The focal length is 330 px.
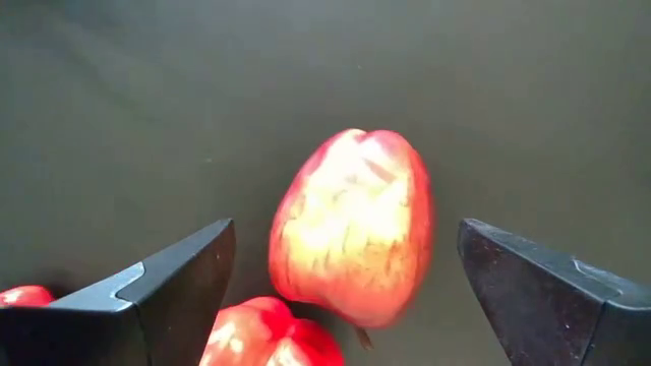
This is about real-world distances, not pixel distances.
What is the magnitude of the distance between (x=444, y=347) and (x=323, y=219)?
10.9cm

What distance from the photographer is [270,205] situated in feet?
0.570

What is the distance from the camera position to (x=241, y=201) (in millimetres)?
175

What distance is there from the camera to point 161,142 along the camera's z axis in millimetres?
177

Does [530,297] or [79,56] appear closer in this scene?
[530,297]

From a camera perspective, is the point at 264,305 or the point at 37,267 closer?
the point at 264,305

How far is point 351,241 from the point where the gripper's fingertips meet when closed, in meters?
0.005

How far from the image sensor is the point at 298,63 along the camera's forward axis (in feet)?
0.562

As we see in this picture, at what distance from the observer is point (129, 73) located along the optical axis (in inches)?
6.97

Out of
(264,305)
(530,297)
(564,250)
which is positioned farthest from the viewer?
(564,250)

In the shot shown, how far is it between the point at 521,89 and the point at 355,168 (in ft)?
0.347

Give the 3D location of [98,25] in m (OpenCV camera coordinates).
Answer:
(-0.123, -0.084, 0.178)

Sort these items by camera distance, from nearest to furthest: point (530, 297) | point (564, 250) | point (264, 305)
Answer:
point (530, 297) → point (264, 305) → point (564, 250)

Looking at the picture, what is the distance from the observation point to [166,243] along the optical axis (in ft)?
0.582

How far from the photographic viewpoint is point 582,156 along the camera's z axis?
0.539ft

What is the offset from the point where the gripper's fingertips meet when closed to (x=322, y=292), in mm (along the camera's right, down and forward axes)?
(-11, 21, 7)

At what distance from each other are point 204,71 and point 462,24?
5.31 inches

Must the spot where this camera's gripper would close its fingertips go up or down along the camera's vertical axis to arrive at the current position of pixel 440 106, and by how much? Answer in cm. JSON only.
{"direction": "up", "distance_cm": 5.6}

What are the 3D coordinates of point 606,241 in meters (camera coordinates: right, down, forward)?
(0.142, 0.031, 0.165)

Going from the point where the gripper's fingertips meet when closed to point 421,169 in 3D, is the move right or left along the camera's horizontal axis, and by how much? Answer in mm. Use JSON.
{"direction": "right", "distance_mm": 27}

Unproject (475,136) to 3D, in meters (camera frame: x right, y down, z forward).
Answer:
(0.077, -0.022, 0.167)

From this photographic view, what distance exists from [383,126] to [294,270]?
89 mm

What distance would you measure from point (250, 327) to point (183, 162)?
9.4cm

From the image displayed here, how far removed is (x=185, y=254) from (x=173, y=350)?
2.1 cm

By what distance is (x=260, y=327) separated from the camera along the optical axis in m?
0.130

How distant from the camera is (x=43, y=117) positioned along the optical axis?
0.593ft
